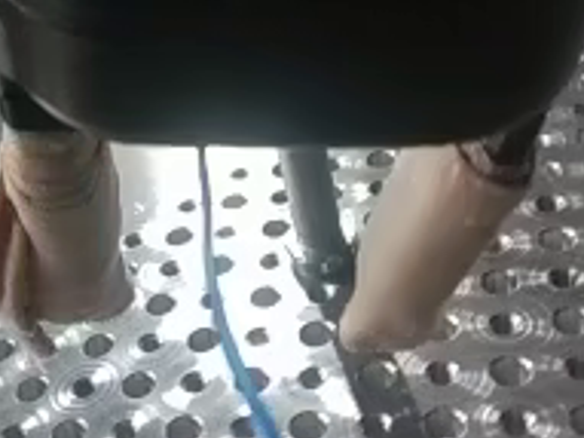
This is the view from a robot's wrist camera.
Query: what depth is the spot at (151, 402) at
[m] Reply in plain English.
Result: The spot at (151, 402) is at a depth of 0.214 m.
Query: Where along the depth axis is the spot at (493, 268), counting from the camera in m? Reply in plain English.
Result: The spot at (493, 268) has a depth from the camera of 0.230 m.
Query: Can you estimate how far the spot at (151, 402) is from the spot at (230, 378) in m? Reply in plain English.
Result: The Euclidean distance from the spot at (230, 378) to the spot at (151, 402) measures 0.019 m.
